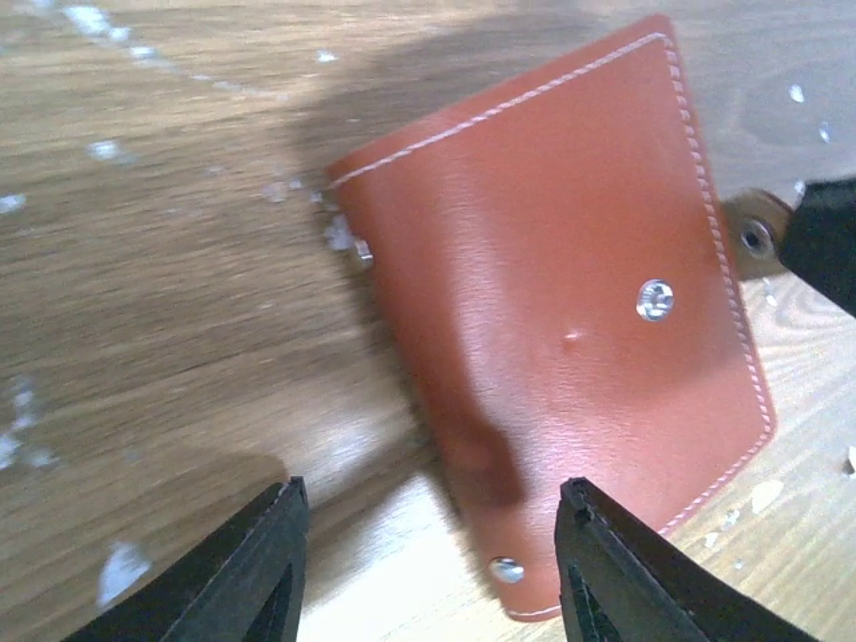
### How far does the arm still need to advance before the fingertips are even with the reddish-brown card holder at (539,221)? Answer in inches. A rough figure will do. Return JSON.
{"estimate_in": 1}

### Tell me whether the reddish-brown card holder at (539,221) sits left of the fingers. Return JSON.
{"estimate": false}

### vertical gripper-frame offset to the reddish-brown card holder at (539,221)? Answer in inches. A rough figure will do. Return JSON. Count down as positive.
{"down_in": -2}

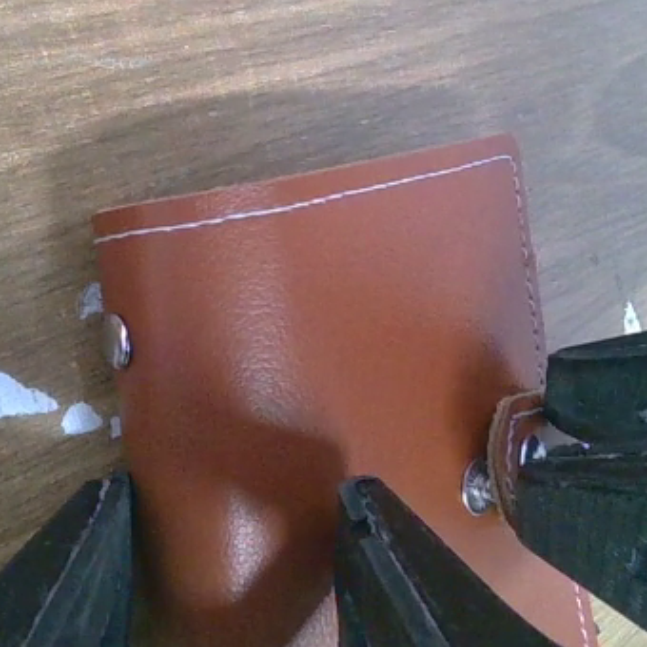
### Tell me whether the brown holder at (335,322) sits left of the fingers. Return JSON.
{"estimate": false}

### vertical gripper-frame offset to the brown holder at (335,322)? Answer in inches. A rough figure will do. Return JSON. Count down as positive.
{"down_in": -1}

